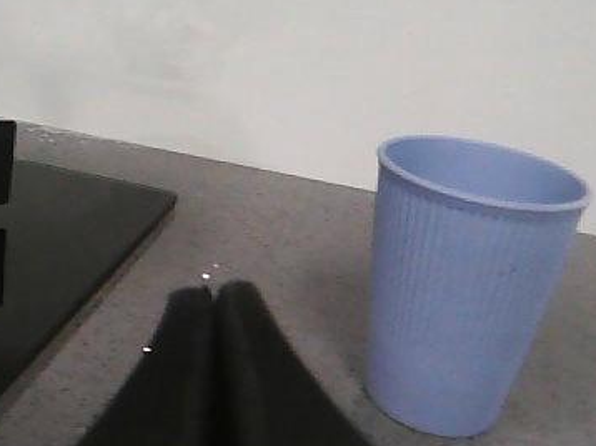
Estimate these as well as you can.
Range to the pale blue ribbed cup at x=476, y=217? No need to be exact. 28 cm
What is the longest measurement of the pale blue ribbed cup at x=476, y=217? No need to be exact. 12 cm
